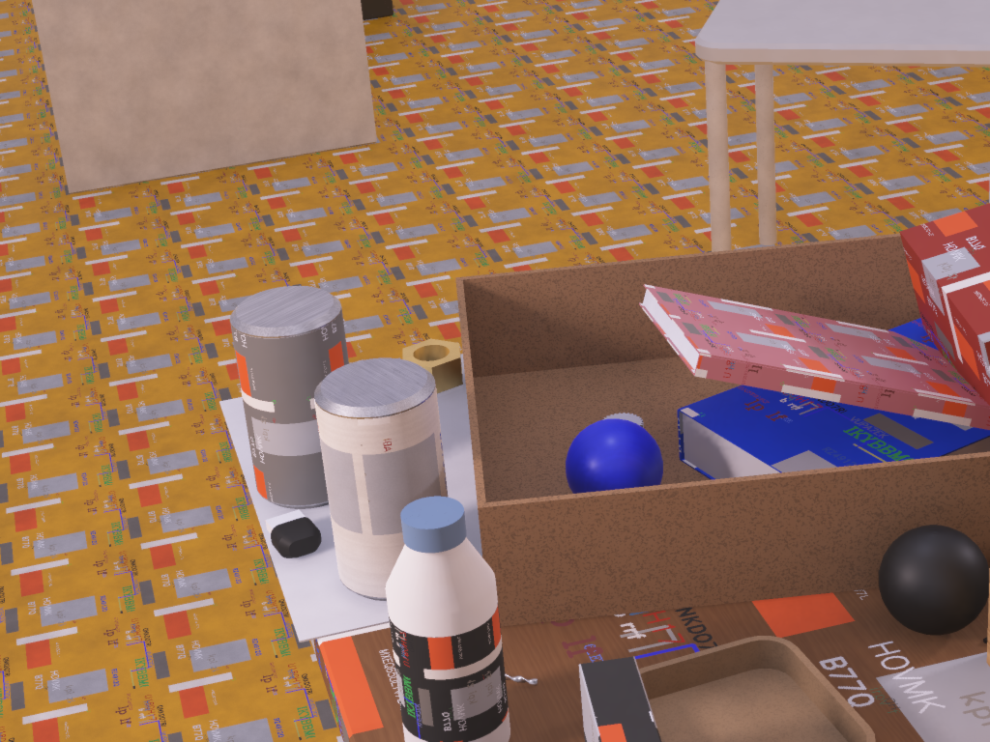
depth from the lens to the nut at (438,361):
132 cm
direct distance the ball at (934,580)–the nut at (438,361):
43 cm
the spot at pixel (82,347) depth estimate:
306 cm
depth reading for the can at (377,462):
106 cm
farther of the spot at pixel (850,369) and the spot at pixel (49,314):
the spot at pixel (49,314)
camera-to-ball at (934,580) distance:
100 cm
